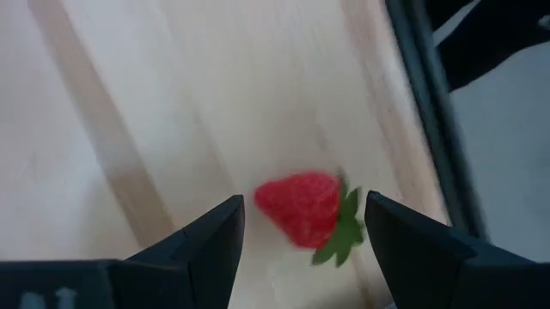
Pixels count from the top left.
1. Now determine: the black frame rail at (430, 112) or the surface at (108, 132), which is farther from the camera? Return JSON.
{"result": "black frame rail at (430, 112)"}
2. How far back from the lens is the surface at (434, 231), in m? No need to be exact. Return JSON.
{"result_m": 0.07}
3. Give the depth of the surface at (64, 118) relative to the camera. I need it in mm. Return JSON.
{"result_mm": 109}
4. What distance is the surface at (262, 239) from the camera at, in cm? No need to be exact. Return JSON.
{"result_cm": 13}
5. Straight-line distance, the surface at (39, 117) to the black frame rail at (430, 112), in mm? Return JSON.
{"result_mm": 179}
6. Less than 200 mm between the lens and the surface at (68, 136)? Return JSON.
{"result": true}
